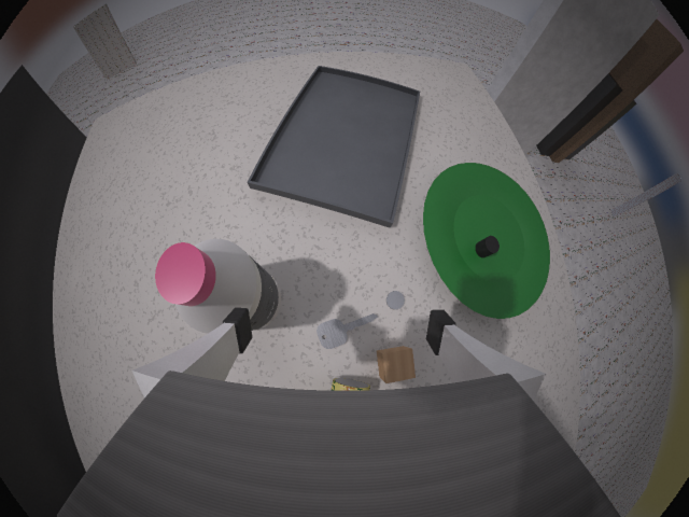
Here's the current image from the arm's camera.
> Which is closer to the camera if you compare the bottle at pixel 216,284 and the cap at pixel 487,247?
The bottle.
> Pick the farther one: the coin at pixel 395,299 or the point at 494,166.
The point at 494,166.
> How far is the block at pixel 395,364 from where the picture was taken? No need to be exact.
Approx. 20 cm.
